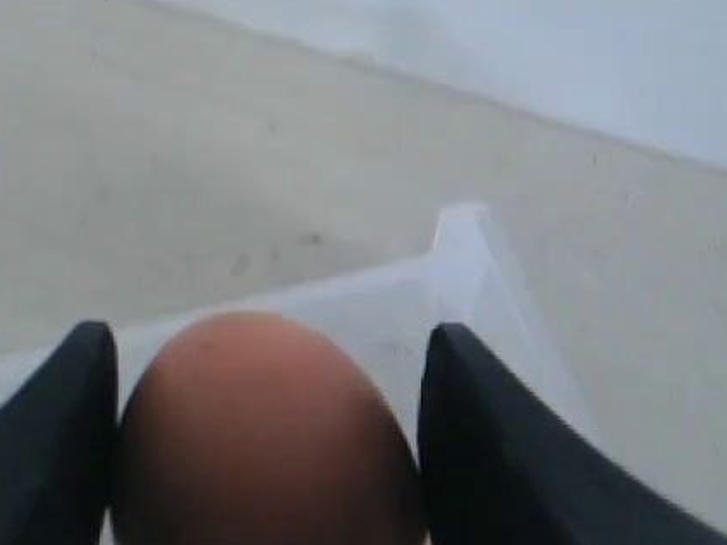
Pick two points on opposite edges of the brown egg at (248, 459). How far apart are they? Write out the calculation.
Physical span ≈ 3.6 cm
Opposite edges: (119, 459), (413, 459)
Span in pixels = 413 - 119 = 294 px
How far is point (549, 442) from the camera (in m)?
0.09
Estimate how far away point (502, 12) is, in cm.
42.8
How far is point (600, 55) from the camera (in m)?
0.42
